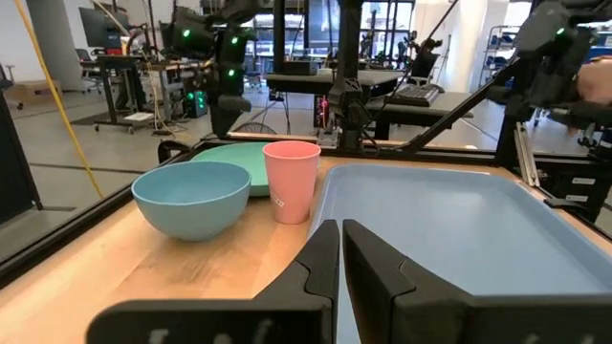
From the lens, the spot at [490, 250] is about 16 in away.
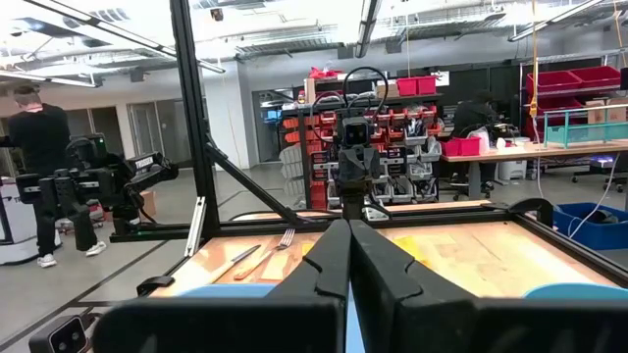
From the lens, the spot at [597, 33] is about 180 in away.
